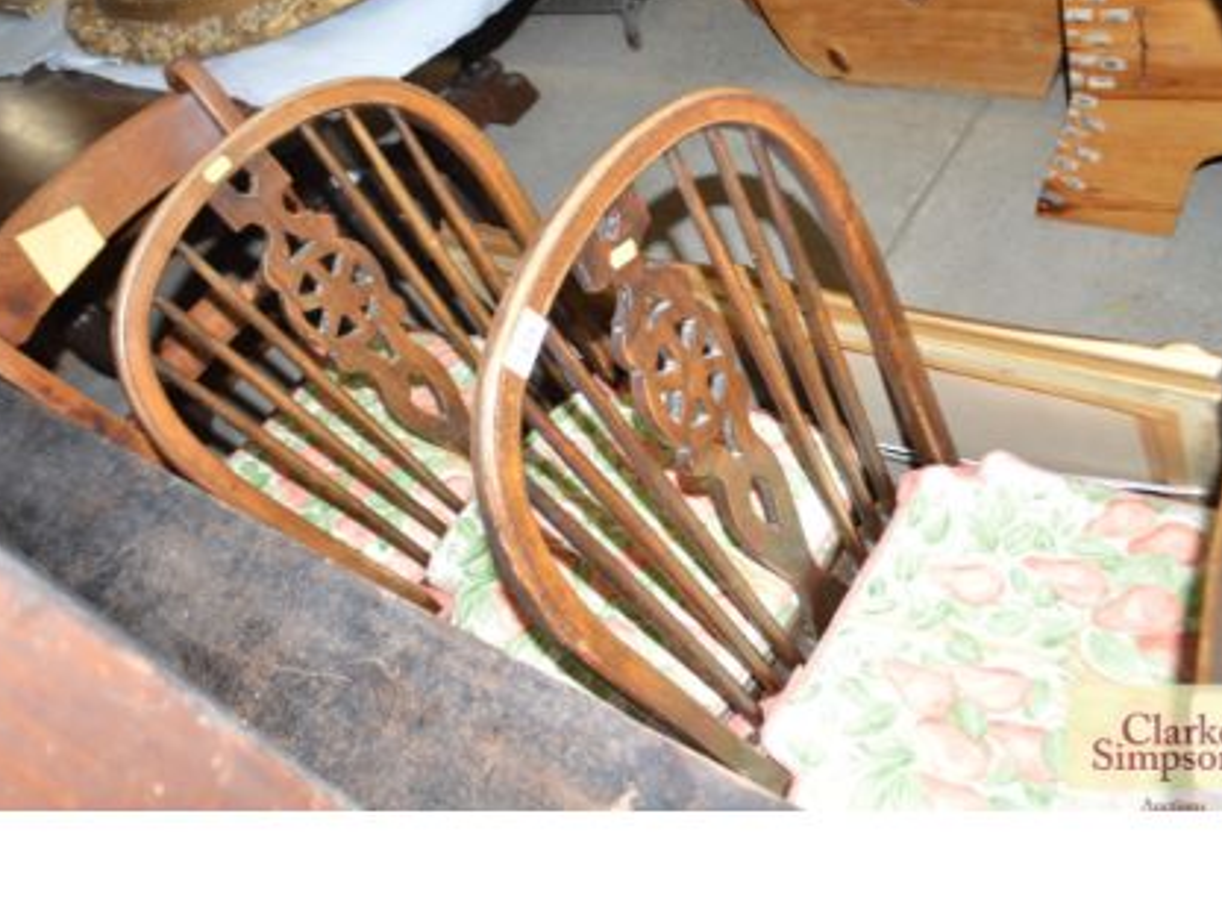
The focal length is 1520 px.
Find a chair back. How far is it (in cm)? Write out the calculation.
Location: (697, 415)
Edge pixels: (674, 727), (721, 92)
Apparent size = √((721 − 674)² + (727 − 92)²) = 637 px
Real size ≈ 50.3 cm
Distance from the camera = focal length × real size / apparent size = 1520 × 50.3 / 637 = 120.0 cm
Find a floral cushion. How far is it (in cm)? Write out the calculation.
Location: (985, 642)
Edge pixels: (791, 789), (1191, 506)
Apparent size = √((1191 − 791)² + (789 − 506)²) = 490 px
Real size ≈ 40.1 cm
Distance from the camera = focal length × real size / apparent size = 1520 × 40.1 / 490 = 124.4 cm
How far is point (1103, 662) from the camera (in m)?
1.214
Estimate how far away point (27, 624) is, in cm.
93.6
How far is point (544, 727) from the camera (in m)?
0.988
